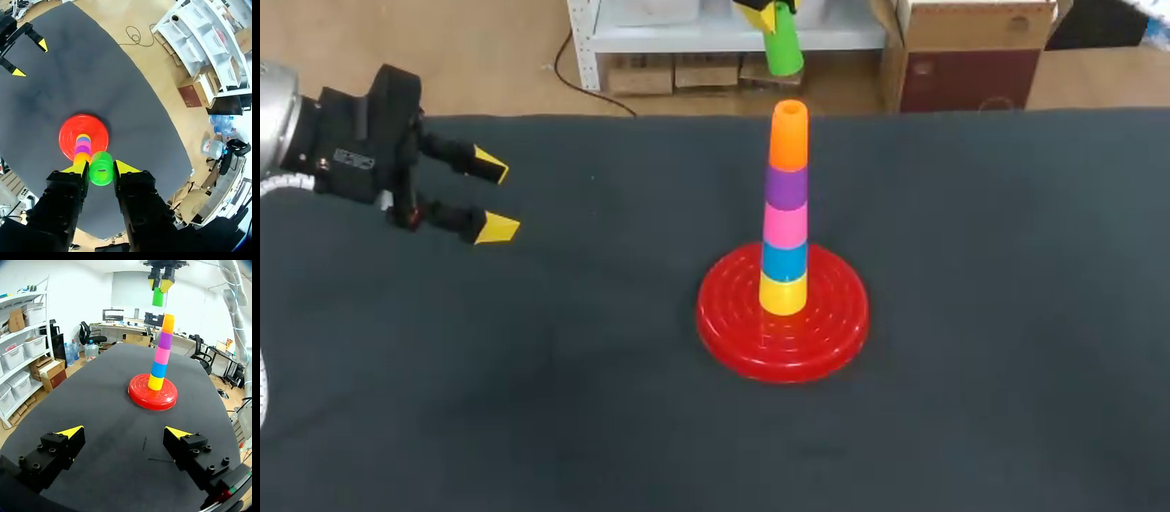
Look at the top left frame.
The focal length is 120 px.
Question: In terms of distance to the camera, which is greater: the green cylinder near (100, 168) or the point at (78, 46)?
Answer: point at (78, 46)

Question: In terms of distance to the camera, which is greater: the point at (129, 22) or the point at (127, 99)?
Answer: point at (129, 22)

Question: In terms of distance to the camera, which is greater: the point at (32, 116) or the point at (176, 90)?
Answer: point at (176, 90)

